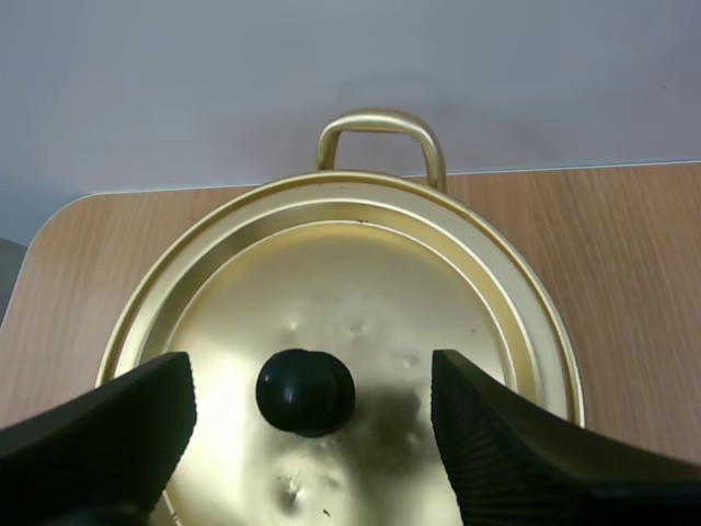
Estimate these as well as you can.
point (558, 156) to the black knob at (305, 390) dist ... 19.2 cm.
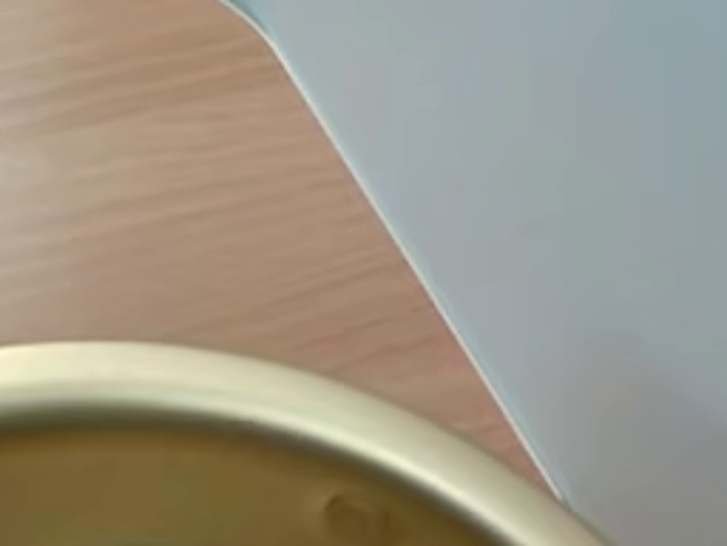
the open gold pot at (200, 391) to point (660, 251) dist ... 9.0 cm.
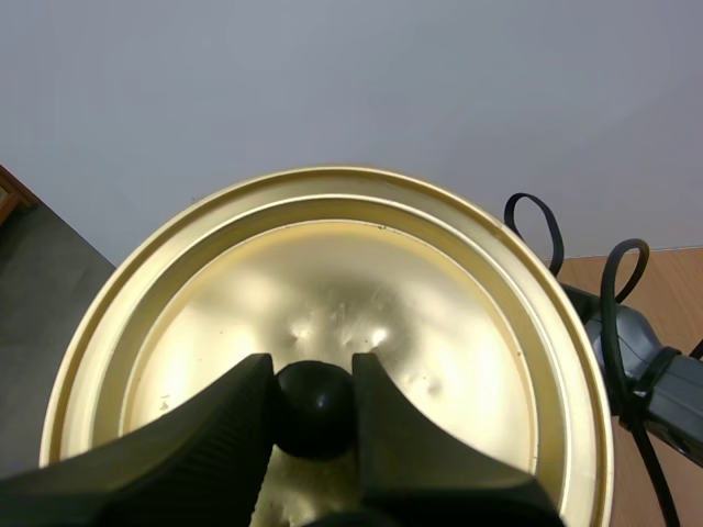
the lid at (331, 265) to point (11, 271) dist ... 229.7 cm.
